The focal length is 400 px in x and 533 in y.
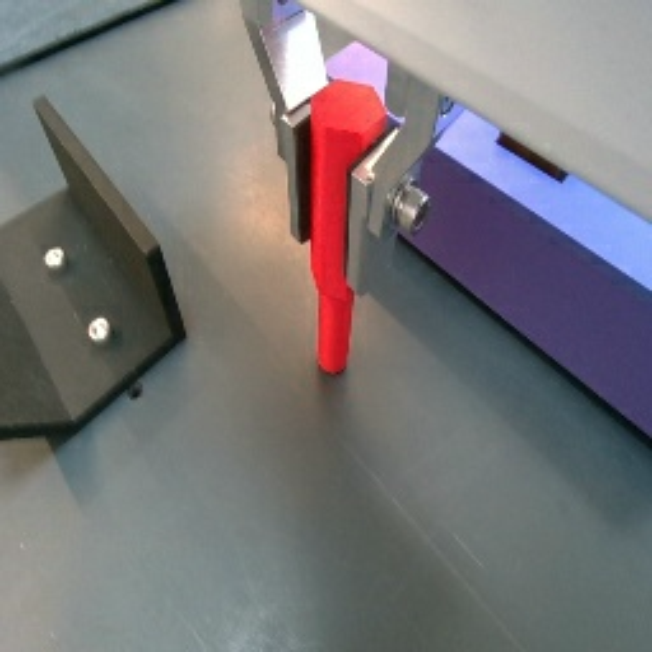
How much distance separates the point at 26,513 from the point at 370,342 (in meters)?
0.159

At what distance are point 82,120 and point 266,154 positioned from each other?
13.9 cm

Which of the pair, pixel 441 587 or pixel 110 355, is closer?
pixel 441 587

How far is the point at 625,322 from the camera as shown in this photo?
0.160 meters

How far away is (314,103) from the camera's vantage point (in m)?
0.125

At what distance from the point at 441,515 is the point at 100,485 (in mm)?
142

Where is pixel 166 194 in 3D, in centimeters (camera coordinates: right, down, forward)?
(-9.6, -6.2, 25.1)

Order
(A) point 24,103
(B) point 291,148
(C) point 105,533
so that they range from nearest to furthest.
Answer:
(B) point 291,148, (C) point 105,533, (A) point 24,103

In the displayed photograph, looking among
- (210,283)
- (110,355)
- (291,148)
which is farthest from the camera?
(210,283)

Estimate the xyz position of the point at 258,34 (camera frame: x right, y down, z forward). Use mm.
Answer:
(-19, -68, 123)

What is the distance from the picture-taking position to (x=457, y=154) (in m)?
0.185

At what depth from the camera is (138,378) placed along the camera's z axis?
0.189m

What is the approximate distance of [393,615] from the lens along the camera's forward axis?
14.5cm

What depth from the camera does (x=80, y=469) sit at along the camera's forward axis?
168 mm

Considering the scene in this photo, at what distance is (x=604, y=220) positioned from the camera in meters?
0.165

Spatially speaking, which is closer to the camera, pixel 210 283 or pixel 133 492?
pixel 133 492

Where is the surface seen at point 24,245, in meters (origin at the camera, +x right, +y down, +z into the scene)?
(-0.164, -0.033, 0.219)

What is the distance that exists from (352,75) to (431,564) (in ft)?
0.606

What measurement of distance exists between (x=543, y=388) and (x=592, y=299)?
0.040 m

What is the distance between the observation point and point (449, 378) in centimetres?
19.2

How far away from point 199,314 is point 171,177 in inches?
3.64

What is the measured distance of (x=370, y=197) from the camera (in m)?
0.120

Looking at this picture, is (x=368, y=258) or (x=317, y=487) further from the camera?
(x=317, y=487)
